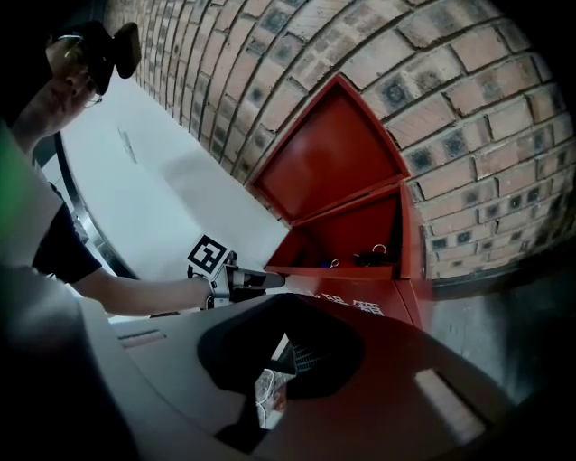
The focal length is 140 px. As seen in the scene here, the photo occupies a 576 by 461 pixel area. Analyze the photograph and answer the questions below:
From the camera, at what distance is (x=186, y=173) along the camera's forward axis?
38.6 cm

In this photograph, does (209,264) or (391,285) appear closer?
(391,285)

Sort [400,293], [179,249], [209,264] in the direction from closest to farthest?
[400,293]
[209,264]
[179,249]

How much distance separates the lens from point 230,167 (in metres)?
0.426

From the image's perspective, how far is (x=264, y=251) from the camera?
0.482 metres

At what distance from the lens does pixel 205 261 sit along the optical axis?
0.206 m

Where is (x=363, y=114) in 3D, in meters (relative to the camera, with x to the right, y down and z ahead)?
(0.115, -0.176, 0.153)

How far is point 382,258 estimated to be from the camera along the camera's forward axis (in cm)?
19.9

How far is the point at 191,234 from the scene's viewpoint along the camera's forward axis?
1.601 feet

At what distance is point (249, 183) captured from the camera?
17.42 inches

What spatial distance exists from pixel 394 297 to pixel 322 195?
0.835ft

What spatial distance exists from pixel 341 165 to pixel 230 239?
1.272 ft

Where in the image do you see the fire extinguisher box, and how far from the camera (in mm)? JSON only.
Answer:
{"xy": [388, 294], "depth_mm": 126}

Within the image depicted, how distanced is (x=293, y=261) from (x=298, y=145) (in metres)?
0.325

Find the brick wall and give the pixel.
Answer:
[469,108]

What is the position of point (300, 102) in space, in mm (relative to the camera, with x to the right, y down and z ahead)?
(23, -243, 202)

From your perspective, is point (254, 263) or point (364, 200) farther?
point (254, 263)

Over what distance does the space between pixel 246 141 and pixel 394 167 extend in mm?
349

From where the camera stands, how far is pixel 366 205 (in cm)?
26.0
